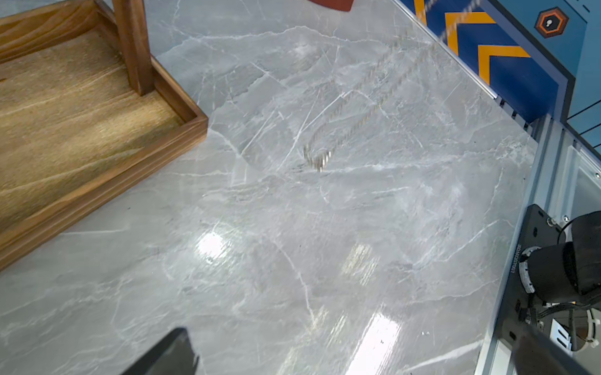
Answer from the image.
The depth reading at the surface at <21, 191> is 11.3 in.
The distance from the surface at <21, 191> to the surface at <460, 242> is 16.5 in.
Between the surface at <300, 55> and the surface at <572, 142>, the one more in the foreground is the surface at <300, 55>.
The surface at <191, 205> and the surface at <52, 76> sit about 6.3 in from each other.
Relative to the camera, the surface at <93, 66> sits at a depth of 13.1 in.
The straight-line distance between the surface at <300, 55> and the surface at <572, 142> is 20.4 in.
